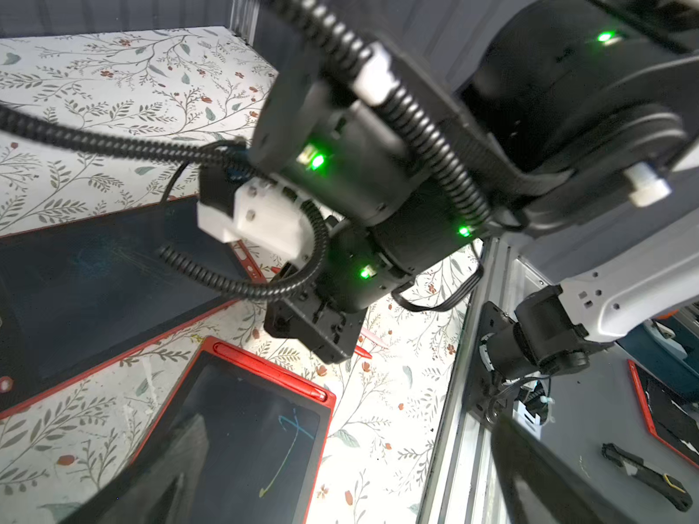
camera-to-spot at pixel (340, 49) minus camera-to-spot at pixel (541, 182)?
roughly -2.2 cm
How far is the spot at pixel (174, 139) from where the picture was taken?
roughly 39.8 cm
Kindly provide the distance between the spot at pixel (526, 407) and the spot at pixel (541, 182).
roughly 42.9 cm
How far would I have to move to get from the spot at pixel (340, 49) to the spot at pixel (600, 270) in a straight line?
roughly 36.0 cm
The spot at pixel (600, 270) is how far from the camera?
roughly 31.4 cm
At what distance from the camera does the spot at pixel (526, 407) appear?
roughly 42.3 cm
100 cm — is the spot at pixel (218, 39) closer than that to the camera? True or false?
true
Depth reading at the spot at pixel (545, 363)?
roughly 35.0 cm
